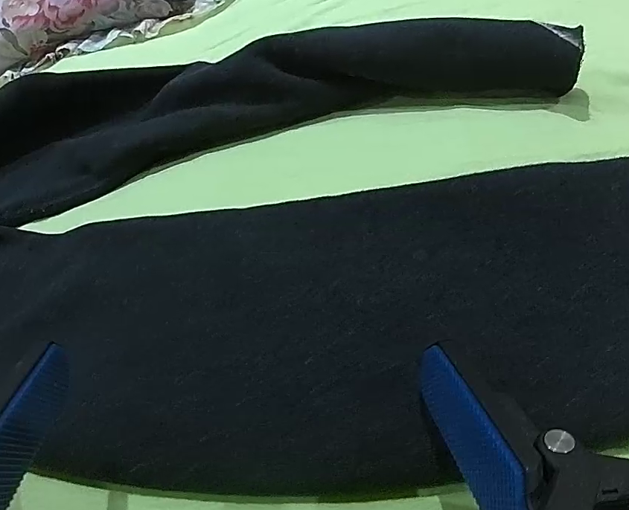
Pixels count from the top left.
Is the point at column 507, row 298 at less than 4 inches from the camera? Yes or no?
no
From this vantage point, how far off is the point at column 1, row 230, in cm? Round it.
23 centimetres
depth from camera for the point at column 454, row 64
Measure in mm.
215 millimetres
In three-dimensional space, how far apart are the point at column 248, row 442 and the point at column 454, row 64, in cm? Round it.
20 centimetres
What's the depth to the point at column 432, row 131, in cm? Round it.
22 centimetres
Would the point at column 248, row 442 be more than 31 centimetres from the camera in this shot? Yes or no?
no
